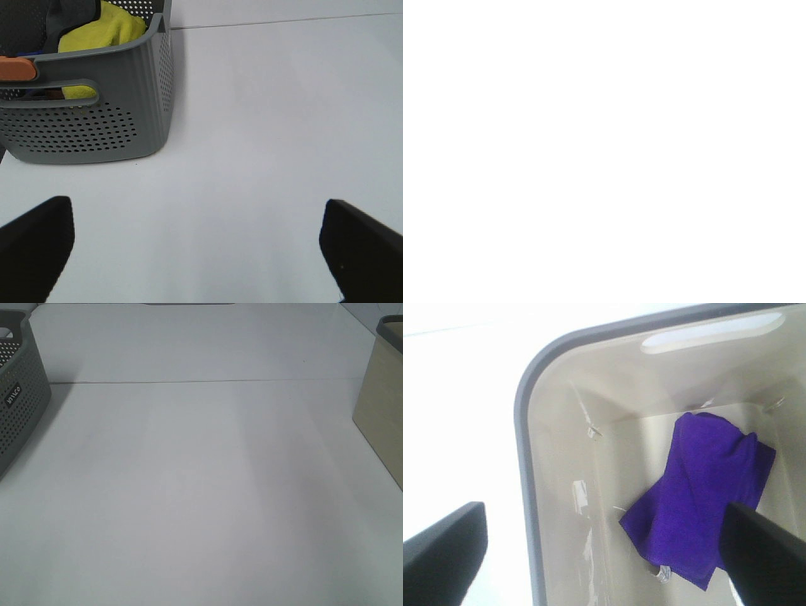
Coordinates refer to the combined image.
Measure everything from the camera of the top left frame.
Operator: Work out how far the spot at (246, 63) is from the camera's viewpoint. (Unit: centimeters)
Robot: 58.3 cm
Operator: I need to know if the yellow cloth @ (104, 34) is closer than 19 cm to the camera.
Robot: no
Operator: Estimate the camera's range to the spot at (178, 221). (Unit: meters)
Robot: 0.385 m
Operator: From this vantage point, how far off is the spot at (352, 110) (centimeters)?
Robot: 48.9 cm
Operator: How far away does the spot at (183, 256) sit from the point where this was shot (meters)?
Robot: 0.358 m
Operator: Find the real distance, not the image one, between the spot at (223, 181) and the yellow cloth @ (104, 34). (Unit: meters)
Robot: 0.266 m
